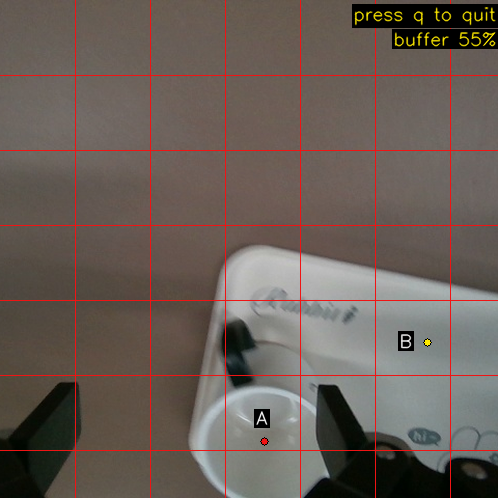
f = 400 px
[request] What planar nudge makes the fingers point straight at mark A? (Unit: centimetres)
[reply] right 4.5 cm, then down 11.7 cm
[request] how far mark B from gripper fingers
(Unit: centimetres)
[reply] 24.8 cm
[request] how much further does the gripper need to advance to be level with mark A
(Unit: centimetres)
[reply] 17.4 cm
